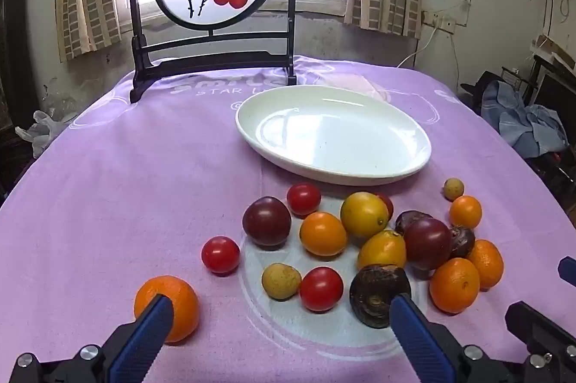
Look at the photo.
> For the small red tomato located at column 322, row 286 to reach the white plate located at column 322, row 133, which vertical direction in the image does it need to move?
Up.
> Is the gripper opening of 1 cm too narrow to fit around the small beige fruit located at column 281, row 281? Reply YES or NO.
YES.
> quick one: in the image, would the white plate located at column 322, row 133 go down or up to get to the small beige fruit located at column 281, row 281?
Down.
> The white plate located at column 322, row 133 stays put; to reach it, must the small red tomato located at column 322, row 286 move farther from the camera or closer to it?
Farther.
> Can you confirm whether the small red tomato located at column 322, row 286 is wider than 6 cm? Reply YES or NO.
NO.
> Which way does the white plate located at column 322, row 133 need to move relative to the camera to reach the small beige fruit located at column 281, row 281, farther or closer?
Closer.
